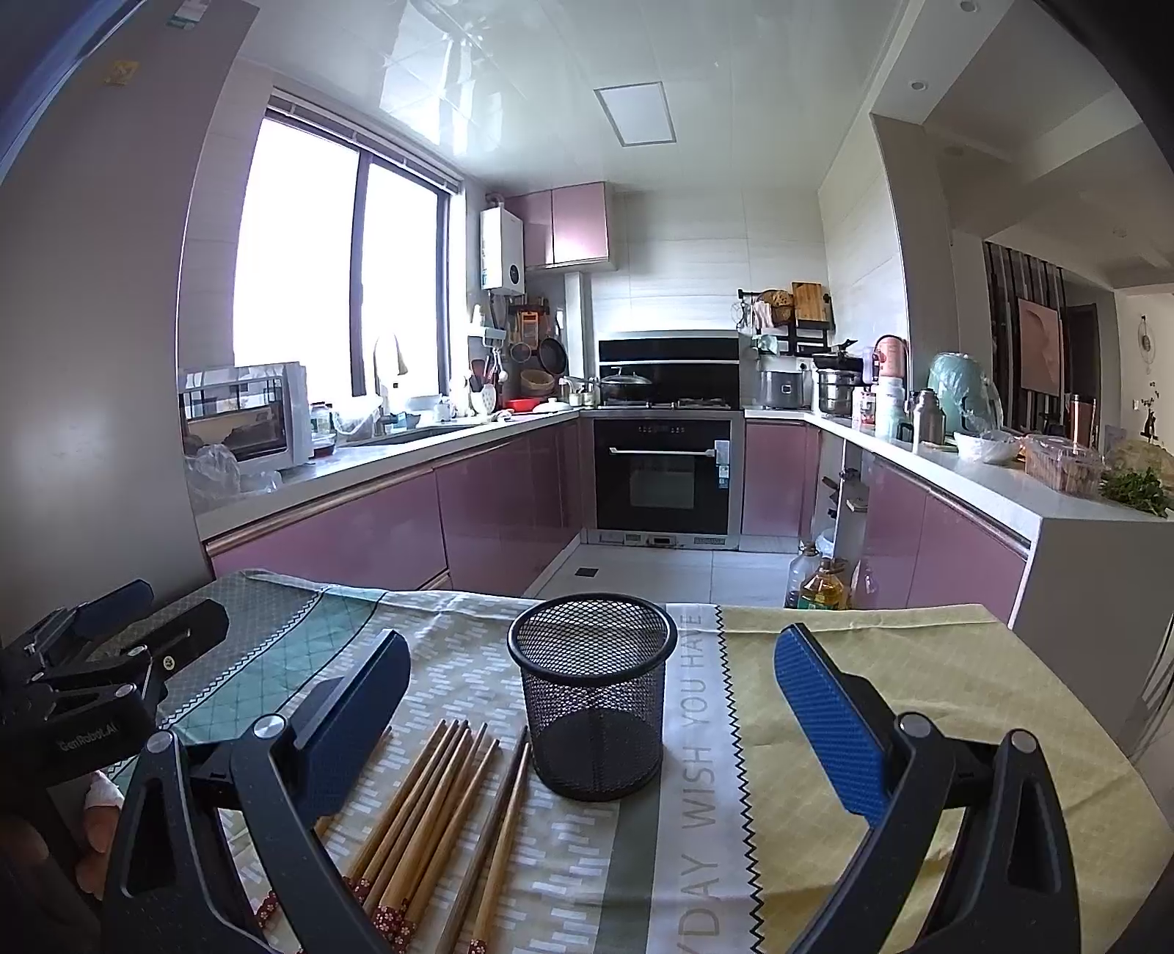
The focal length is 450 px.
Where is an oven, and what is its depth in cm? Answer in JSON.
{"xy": [666, 475], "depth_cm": 242.8}
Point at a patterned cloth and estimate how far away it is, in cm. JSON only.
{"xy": [723, 856], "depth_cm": 17.0}
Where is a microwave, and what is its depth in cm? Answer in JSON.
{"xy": [254, 409], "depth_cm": 75.3}
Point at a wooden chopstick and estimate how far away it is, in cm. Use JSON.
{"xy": [475, 872], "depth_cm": 16.5}
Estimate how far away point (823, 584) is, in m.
1.451
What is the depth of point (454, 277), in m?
2.224
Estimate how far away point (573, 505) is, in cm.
251.1
